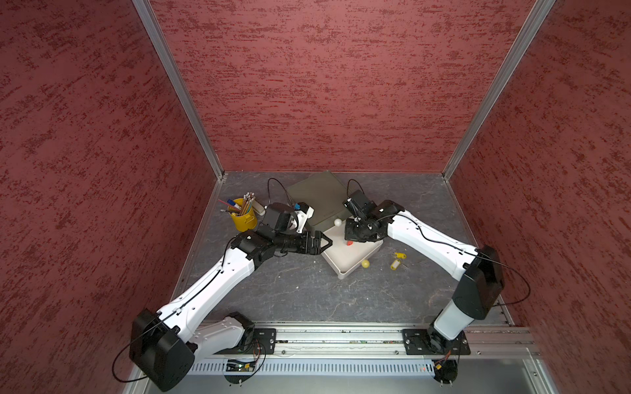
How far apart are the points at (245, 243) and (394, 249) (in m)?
0.643
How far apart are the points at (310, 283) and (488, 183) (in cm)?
82.8
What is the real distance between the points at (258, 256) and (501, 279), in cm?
50.9
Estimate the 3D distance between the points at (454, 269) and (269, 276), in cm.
64.3
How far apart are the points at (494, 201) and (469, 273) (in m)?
0.659
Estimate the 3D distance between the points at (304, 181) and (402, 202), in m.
0.506
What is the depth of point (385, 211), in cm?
58.5
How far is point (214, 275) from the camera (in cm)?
47.2
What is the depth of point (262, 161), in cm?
122.2
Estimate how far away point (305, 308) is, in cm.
82.3
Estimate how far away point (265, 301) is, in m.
0.834
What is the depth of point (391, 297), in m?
0.850
